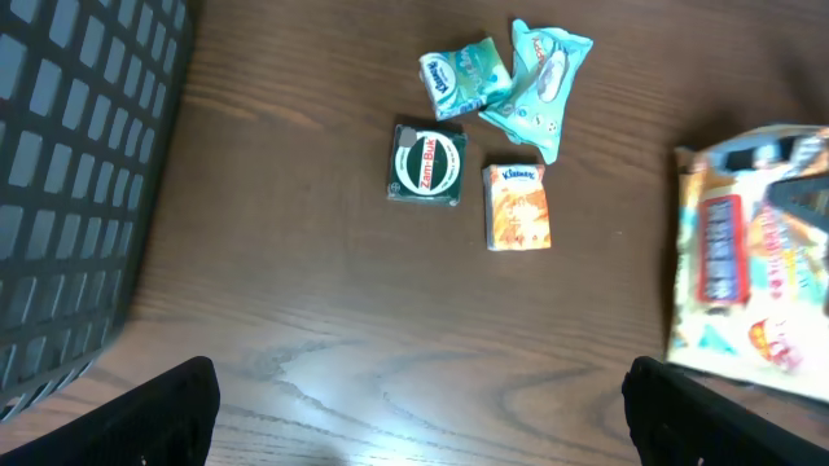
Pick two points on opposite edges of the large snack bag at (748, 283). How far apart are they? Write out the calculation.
Actual size: about 21.8 cm
Endpoints: (748, 132), (748, 381)
Size in the image = 381 - 132 = 249 px
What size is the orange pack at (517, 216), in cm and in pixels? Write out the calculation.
Actual size: about 7.2 cm
Endpoints: (514, 164), (519, 248)
Size in the image = sqrt((519 - 514)^2 + (248 - 164)^2) = 84 px
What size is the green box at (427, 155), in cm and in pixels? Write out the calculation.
Actual size: about 6.3 cm
Endpoints: (422, 202), (431, 130)
Size in the image = sqrt((431 - 422)^2 + (202 - 130)^2) = 73 px
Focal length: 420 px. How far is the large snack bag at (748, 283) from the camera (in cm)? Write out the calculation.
Depth = focal length * actual size / size in the image = 420 * 21.8 / 249 = 36.8 cm
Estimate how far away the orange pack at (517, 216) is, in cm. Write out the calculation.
Depth = focal length * actual size / size in the image = 420 * 7.2 / 84 = 36.0 cm
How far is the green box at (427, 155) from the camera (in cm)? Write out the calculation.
Depth = focal length * actual size / size in the image = 420 * 6.3 / 73 = 36.2 cm
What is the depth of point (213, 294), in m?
0.361
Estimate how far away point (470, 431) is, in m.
0.373
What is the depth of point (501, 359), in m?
0.380
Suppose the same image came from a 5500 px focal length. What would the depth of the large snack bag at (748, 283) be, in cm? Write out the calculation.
Depth = focal length * actual size / size in the image = 5500 * 21.8 / 249 = 481.5 cm
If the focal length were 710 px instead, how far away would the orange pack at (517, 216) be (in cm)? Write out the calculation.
Depth = focal length * actual size / size in the image = 710 * 7.2 / 84 = 60.9 cm
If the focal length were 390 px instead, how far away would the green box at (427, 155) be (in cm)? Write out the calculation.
Depth = focal length * actual size / size in the image = 390 * 6.3 / 73 = 33.7 cm
